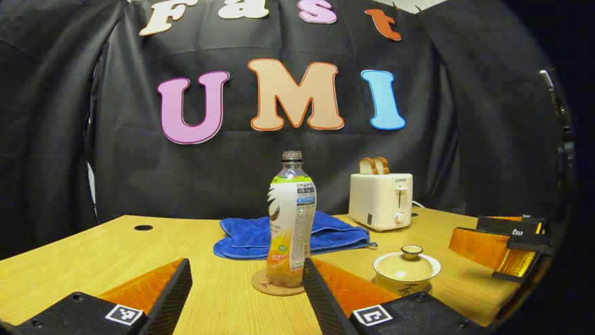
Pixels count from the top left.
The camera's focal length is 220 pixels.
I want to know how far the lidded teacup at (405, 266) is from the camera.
23.5cm

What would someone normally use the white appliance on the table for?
Toasting bread.

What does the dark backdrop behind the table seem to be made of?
It seems to be made of black fabric.

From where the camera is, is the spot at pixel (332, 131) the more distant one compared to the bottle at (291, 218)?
yep

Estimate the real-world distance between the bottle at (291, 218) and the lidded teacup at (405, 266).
17.3cm

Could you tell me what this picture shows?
A drink bottle stands on a light wooden table with a blue cloth, a white toaster and a lidded cup nearby, in front of a black curtain with colorful letters, with gripper fingers visible at the bottom.

